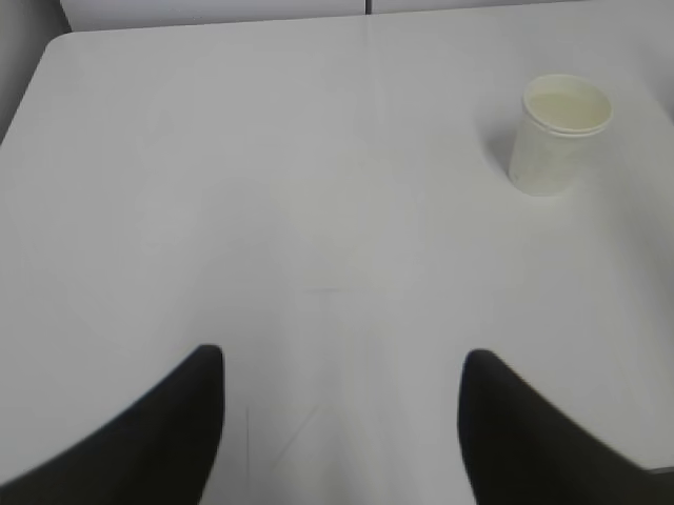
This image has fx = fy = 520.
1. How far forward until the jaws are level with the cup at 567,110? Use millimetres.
326
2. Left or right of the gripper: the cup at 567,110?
right
